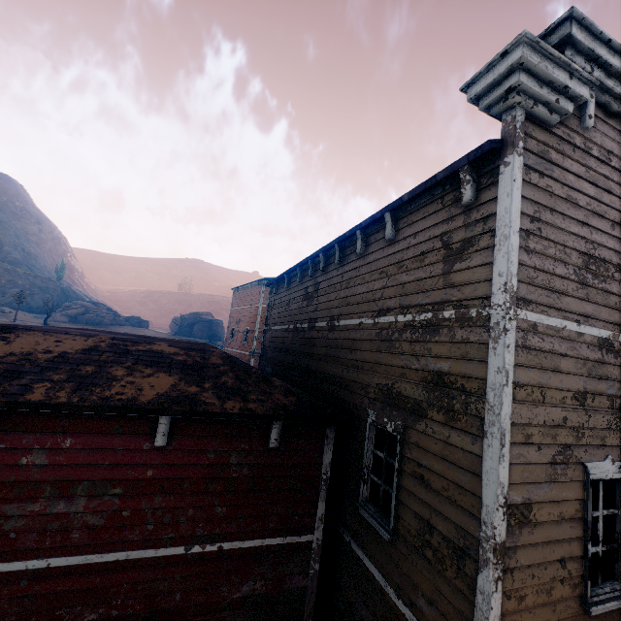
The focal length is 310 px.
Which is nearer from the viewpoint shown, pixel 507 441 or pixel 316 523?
pixel 507 441

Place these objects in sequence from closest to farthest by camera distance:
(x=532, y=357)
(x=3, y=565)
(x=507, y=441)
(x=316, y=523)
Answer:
(x=507, y=441)
(x=532, y=357)
(x=3, y=565)
(x=316, y=523)

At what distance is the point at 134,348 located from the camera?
611 centimetres

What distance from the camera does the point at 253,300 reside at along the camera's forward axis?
2655 cm

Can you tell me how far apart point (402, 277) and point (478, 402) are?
2.47 m

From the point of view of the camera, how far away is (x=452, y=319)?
4250 mm

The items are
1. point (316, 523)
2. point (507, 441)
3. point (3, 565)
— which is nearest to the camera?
point (507, 441)

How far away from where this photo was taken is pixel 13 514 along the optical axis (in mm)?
4070

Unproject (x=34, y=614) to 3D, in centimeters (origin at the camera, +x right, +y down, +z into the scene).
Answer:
(-364, 401, 409)

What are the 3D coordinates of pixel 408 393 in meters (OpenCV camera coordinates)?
(1.51, 1.29, 4.81)

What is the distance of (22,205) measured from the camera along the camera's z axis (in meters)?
68.1

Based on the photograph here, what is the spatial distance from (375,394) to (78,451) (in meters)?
4.65

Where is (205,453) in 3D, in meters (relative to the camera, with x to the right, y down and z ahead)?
(-1.69, 2.30, 4.98)

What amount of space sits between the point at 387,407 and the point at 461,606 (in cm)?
247

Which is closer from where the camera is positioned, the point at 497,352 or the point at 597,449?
the point at 497,352

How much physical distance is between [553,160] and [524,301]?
201 cm

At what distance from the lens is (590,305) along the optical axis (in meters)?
4.20

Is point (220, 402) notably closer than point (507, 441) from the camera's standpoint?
No

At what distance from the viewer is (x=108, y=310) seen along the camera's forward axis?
5000cm

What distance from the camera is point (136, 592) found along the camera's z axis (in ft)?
14.8

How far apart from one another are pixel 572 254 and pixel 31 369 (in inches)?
310

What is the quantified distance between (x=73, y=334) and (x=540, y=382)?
7735 millimetres

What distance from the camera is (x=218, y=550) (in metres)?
4.95
